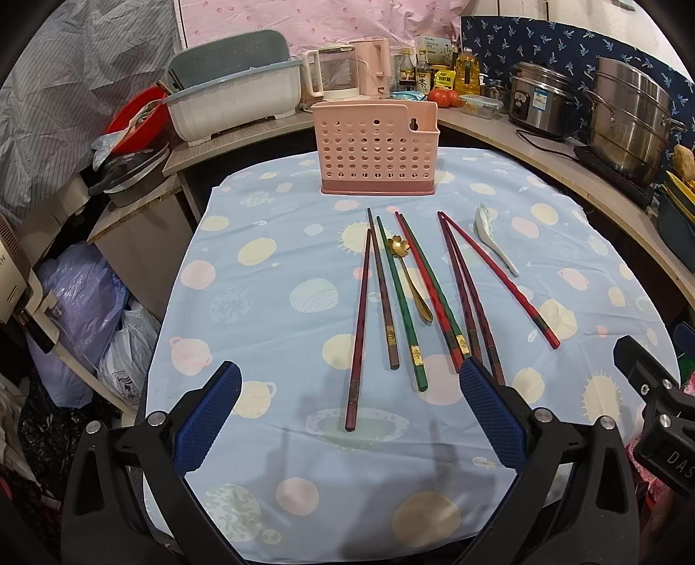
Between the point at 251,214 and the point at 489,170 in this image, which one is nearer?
the point at 251,214

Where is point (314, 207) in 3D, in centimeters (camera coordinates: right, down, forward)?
(-5.0, -11.3, 39.0)

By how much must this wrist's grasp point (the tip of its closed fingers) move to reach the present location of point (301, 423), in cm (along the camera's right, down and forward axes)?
(-3.5, 7.2, 4.9)

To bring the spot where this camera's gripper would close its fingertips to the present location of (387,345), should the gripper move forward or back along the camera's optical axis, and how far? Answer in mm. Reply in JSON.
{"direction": "forward", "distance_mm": 92}

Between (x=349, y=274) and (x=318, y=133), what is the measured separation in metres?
0.227

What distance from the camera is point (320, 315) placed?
250mm

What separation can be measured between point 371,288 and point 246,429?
0.177 metres

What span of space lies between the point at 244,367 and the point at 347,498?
139 mm

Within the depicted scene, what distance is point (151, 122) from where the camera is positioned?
0.530 m

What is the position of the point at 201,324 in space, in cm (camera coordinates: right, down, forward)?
(-15.4, 4.4, 24.8)

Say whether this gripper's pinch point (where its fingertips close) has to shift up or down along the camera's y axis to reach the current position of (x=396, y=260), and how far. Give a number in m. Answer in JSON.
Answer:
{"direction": "up", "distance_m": 0.059}

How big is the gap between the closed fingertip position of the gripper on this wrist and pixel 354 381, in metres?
0.082

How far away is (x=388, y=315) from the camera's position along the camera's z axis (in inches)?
9.42

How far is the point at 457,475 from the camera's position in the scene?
5.51 inches

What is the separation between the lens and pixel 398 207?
37.5cm

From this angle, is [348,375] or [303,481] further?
[348,375]

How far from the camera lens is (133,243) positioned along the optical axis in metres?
0.609

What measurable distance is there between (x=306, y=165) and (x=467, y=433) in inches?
20.97

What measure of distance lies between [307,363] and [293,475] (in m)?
0.095

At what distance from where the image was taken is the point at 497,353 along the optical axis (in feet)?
0.660

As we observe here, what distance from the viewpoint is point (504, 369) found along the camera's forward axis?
0.193 meters

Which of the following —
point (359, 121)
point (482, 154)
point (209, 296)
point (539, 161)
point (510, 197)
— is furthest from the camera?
point (482, 154)

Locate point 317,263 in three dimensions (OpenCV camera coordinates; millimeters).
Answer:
(-34, -22, 301)

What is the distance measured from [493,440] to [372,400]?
12.6cm

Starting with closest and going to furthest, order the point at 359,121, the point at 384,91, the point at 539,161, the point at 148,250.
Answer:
the point at 359,121 → the point at 539,161 → the point at 148,250 → the point at 384,91

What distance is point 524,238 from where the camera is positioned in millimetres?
311

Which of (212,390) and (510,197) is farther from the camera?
(510,197)
